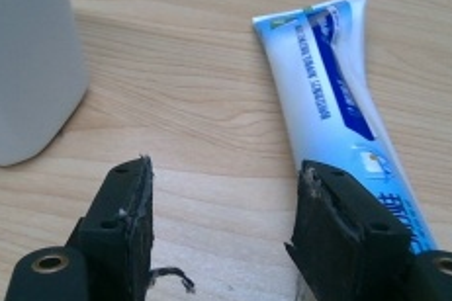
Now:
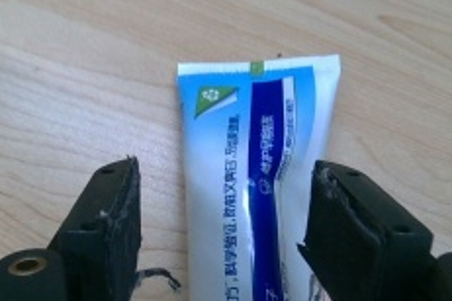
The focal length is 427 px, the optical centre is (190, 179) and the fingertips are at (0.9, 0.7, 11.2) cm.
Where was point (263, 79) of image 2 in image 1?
[313, 11]
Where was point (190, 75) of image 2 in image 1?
[263, 19]
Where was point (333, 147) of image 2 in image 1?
[370, 55]
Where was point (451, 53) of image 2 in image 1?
[446, 4]
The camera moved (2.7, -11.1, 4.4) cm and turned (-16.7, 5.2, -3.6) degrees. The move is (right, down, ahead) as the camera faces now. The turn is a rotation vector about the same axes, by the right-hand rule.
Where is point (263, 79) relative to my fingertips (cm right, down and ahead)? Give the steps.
In image 1: (313, 11)
Lens distortion: small
With the camera's turn undone = (313, 11) rotated by (16.7, -5.2, 3.6) degrees = (306, -141)
Disparity in y = -141 - 79 = -220 px
Pixels from centre = -141 - 179 = -320 px
Depth = (focal length * move down - pixels from centre * move ahead) / disparity = (427 * (-11.1) - (-320) * 4.4) / (-220) = (-4739.7 - (-1408)) / (-220) = -3331.7 / (-220) = 15.1 cm
Right of the camera = (x - centre x) * depth / focal length = (263 - 190) * 15.1 / 427 = 2.6 cm
Down from the camera = (y - centre y) * depth / focal length = (79 - 179) * 15.1 / 427 = -3.5 cm
Offset = (right, down, depth) - fingertips = (2.6, -3.5, 15.1) - (0.9, 0.7, 11.2) = (1.7, -4.2, 3.9) cm
Is that point where the fingertips would close? no
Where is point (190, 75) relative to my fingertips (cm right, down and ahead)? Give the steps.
In image 1: (263, 19)
Lens distortion: small
With the camera's turn undone = (263, 19) rotated by (16.7, -5.2, 3.6) degrees = (248, -137)
Disparity in y = -137 - 75 = -212 px
Pixels from centre = -137 - 179 = -316 px
Depth = (focal length * move down - pixels from centre * move ahead) / disparity = (427 * (-11.1) - (-316) * 4.4) / (-212) = (-4739.7 - (-1390.4)) / (-212) = -3349.3 / (-212) = 15.8 cm
Right of the camera = (x - centre x) * depth / focal length = (190 - 190) * 15.8 / 427 = 0.0 cm
Down from the camera = (y - centre y) * depth / focal length = (75 - 179) * 15.8 / 427 = -3.8 cm
Offset = (right, down, depth) - fingertips = (0.0, -3.8, 15.8) - (0.9, 0.7, 11.2) = (-0.9, -4.5, 4.6) cm
Is that point where the fingertips would close? no
